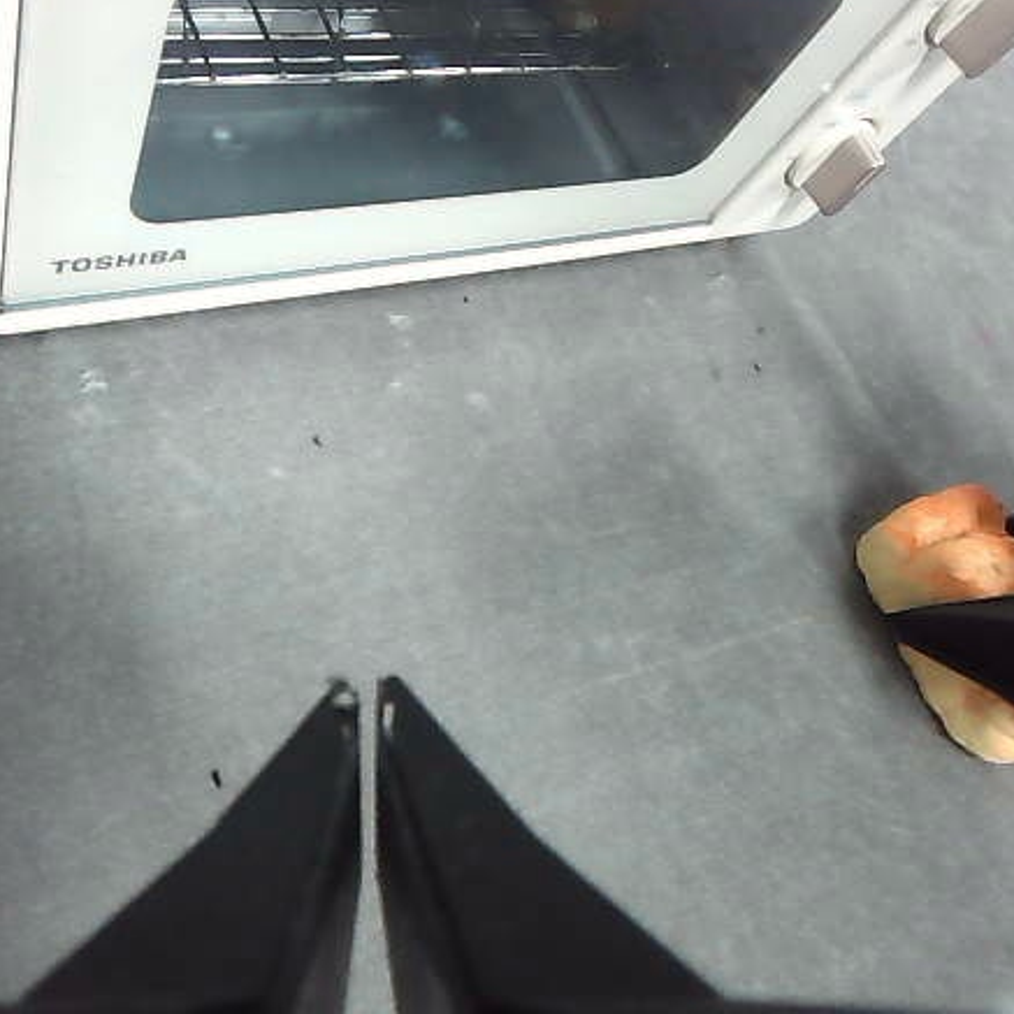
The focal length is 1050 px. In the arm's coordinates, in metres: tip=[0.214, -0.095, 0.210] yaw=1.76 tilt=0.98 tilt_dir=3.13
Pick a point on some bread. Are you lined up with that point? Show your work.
Bread: at (945, 562)
Where the gripper would land, going straight down: (164, 937)
Offset right in the image ≈ 0.274 m
Offset up in the image ≈ 0.138 m
Image right, in the arm's axes = (cos(yaw), sin(yaw)) = (cos(1.76), sin(1.76)) = (-0.188, 0.982)
Image up, in the arm's axes = (-sin(yaw), cos(yaw)) = (-0.982, -0.188)
Move = offset right × image right + offset up × image up = 0.274 × (-0.188, 0.982) + 0.138 × (-0.982, -0.188) = (-0.187, 0.243) m
Target = tip + move = (0.214, -0.095) + (-0.187, 0.243) = (0.027, 0.148) m
Distance to move = √((-0.187)² + 0.243²) = 0.307 m
Lined up (within 0.02 m)? 0.307 ≥ 0.02, so no
